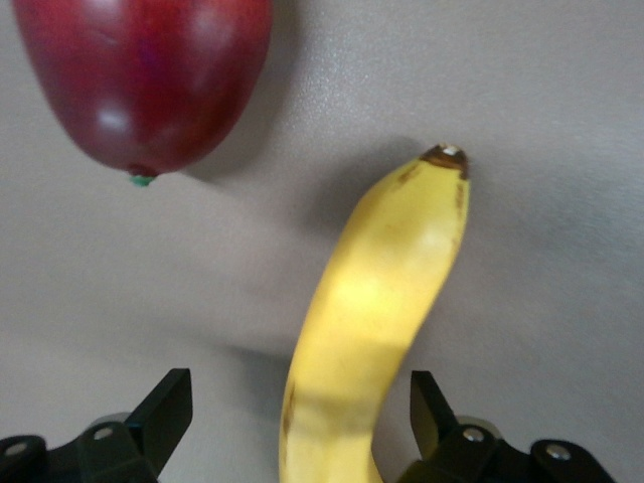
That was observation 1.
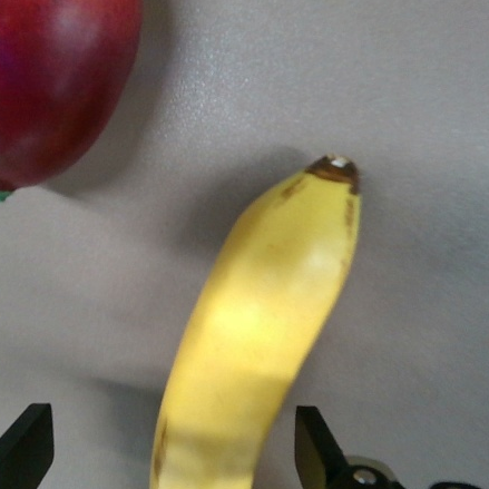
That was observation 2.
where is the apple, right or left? left
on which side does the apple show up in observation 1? left
